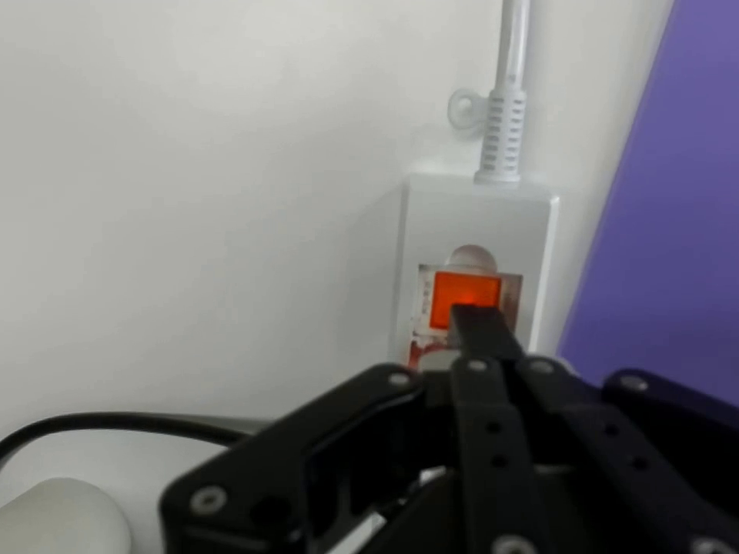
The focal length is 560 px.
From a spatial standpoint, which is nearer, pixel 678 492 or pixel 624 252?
pixel 678 492

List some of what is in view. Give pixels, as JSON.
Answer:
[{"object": "extension cord", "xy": [482, 219]}]

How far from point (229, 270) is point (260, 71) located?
79 millimetres

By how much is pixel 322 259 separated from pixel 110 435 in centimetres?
13.5

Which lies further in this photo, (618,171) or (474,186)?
(618,171)

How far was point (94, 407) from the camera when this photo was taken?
26.0 cm

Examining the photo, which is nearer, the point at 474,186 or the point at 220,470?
the point at 220,470

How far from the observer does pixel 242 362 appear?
24.3 centimetres

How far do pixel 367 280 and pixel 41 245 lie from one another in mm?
141

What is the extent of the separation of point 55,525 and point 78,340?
0.078m

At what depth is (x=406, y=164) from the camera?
21.2cm

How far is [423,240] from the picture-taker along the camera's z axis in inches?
7.08

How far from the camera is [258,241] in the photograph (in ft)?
0.750

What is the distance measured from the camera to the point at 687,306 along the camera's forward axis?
8.26 inches

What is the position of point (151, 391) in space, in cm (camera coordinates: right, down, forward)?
(-9.8, 5.1, 25.4)

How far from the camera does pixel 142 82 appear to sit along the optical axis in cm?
22.0

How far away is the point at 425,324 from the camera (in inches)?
7.43

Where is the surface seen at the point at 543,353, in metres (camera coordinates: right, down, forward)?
(0.069, 0.030, 0.223)
